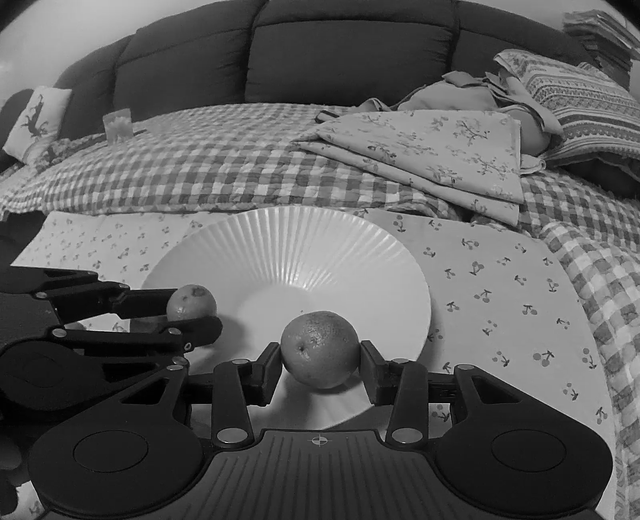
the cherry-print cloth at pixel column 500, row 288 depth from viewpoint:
9.1 in
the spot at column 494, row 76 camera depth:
18.9 in
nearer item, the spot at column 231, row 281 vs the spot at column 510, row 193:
The spot at column 231, row 281
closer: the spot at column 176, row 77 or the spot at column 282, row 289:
The spot at column 282, row 289
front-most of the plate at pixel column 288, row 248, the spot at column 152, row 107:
The plate at pixel column 288, row 248
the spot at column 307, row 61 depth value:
26.2 in
